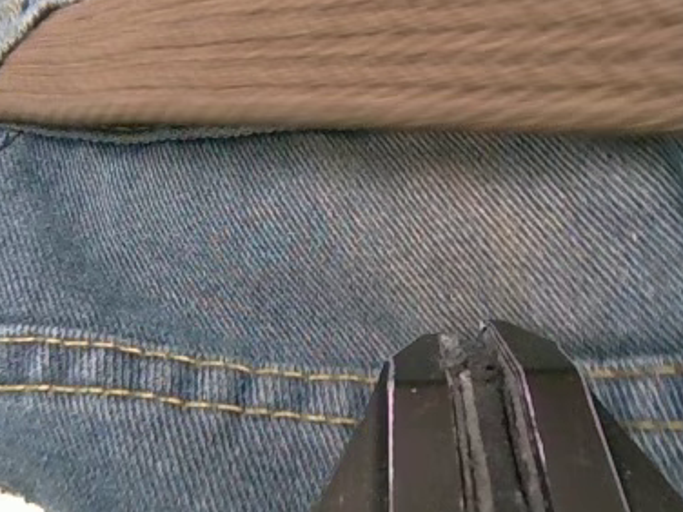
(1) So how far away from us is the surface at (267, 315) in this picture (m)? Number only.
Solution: 0.112
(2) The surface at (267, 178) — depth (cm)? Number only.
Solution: 11.8
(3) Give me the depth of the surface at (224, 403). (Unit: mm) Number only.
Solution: 106
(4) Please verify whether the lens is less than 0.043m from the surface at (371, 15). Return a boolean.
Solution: false
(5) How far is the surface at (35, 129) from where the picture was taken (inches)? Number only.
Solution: 5.7
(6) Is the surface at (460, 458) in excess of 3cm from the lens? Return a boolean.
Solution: true
